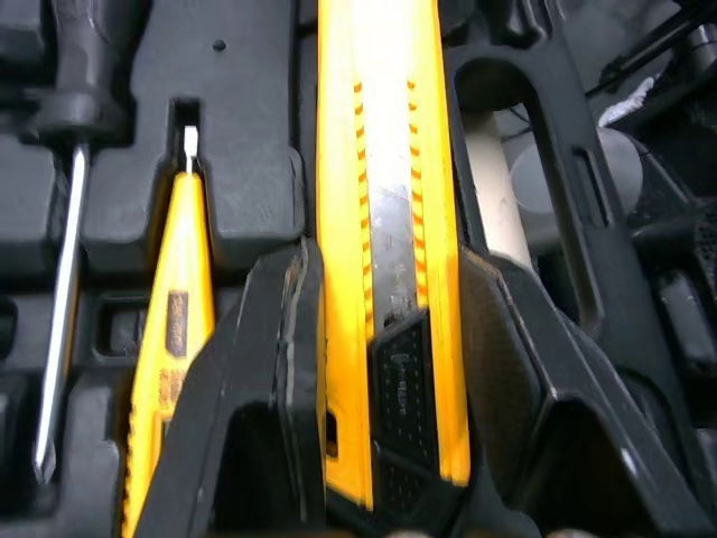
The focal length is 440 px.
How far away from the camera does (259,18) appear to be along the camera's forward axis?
132 millimetres

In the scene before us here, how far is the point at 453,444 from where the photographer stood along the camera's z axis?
0.286 ft

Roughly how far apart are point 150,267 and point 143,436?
0.04 metres

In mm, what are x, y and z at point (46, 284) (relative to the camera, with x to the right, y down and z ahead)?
(-73, 4, 101)

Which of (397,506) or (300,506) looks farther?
(397,506)

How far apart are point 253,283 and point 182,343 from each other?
0.108 feet

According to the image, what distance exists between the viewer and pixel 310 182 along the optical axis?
0.378 feet

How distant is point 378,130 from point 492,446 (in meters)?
0.07

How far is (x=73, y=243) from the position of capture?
0.10m

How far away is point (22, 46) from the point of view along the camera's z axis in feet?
0.38

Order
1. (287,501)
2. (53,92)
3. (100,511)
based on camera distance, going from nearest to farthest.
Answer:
1. (287,501)
2. (100,511)
3. (53,92)

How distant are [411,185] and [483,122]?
0.06 metres

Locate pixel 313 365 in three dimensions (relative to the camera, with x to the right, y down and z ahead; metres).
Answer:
(-0.006, 0.013, 0.060)

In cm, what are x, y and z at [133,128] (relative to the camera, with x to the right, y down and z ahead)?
(-6.0, -3.7, 11.6)

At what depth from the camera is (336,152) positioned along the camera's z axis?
0.10 m

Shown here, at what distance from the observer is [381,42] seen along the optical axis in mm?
105

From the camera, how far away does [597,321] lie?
117 millimetres

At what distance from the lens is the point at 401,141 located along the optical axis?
100 millimetres

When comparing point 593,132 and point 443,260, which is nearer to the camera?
point 443,260

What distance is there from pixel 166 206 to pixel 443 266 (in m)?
0.07

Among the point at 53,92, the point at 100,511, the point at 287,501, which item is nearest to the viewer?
the point at 287,501

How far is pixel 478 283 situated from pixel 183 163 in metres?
0.08

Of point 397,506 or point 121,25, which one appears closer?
point 397,506
